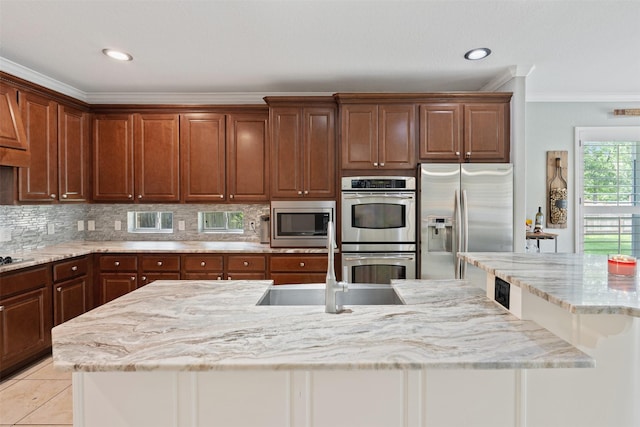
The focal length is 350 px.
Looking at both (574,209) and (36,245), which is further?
(574,209)

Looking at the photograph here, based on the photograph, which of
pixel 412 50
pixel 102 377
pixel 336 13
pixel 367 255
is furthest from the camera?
pixel 367 255

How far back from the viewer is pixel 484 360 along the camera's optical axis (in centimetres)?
100

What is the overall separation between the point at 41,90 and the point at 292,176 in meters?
2.44

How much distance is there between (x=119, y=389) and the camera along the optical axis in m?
1.13

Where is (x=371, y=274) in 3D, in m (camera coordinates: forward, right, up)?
(3.50, 0.51, -0.60)

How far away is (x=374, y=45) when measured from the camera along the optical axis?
9.15 feet

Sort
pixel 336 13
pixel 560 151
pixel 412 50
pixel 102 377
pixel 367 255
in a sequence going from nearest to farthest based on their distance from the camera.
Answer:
1. pixel 102 377
2. pixel 336 13
3. pixel 412 50
4. pixel 367 255
5. pixel 560 151

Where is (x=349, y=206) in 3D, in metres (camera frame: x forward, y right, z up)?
(3.50, 0.29, 0.07)

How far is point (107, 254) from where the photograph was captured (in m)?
3.57

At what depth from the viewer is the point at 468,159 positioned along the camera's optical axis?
138 inches

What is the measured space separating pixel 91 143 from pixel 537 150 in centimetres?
514

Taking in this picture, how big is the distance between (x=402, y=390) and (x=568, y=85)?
414cm

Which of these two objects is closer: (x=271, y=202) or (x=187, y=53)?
(x=187, y=53)

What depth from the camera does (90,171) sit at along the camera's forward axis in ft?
12.7

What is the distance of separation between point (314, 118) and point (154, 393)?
2982mm

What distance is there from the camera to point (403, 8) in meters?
2.26

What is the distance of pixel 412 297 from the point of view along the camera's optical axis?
164cm

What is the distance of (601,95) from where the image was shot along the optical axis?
13.6 feet

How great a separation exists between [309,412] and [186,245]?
3.06m

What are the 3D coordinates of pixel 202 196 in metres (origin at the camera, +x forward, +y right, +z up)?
(3.88, -1.29, 0.19)

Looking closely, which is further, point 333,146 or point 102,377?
point 333,146

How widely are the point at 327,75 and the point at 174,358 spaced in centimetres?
305
